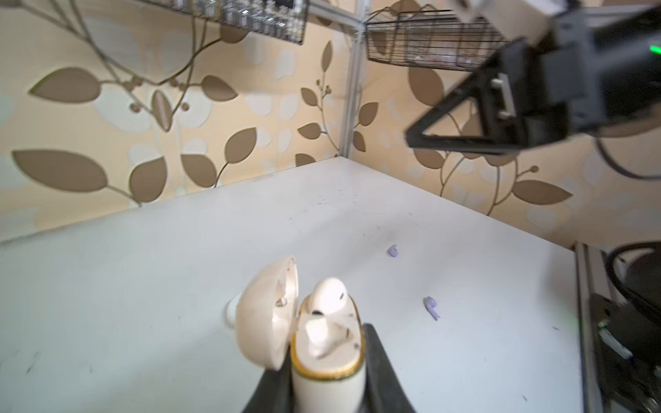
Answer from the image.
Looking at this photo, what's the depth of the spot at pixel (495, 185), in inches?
25.0
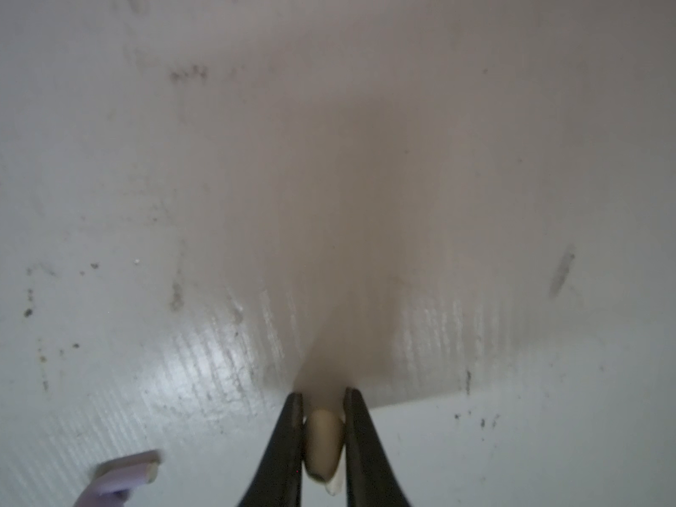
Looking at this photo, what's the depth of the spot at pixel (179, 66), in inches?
2.7
